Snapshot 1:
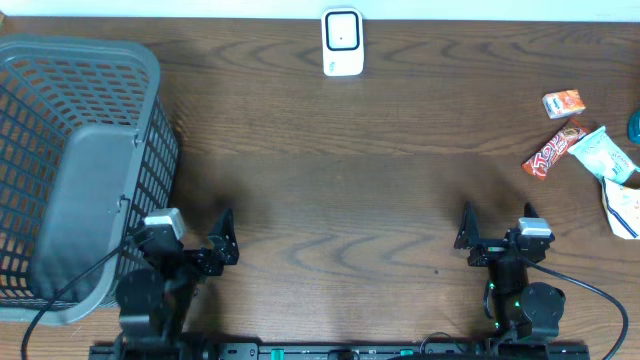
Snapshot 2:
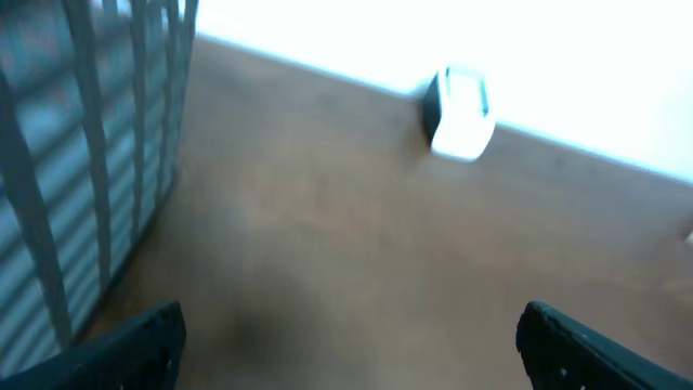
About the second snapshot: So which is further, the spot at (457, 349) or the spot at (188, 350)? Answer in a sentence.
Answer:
I'd go with the spot at (457, 349).
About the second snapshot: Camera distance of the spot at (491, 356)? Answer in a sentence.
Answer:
It's roughly 12.6 in from the lens.
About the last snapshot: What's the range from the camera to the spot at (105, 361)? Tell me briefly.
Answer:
Close to 2.7 in.
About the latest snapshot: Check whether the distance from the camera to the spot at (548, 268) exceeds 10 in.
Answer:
yes
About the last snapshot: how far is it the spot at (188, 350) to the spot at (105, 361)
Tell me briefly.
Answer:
Approximately 8.0 in.
